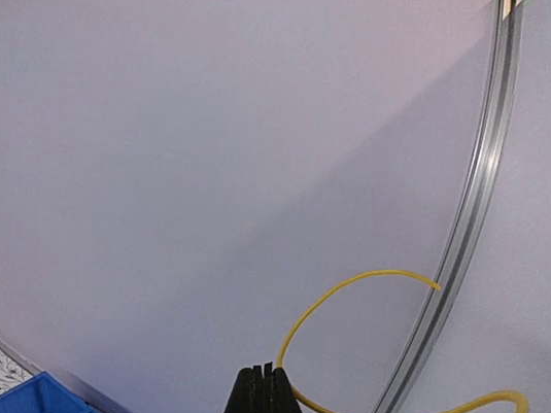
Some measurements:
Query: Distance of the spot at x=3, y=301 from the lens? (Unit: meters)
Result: 0.680 meters.
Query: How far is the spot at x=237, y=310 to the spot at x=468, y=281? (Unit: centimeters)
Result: 33.3 centimeters.
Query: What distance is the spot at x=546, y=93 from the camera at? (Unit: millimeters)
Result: 276 millimeters.
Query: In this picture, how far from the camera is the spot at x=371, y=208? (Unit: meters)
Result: 0.449 meters.
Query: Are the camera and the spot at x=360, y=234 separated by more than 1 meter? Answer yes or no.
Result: No.
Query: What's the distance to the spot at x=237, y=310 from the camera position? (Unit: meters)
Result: 0.520 meters.
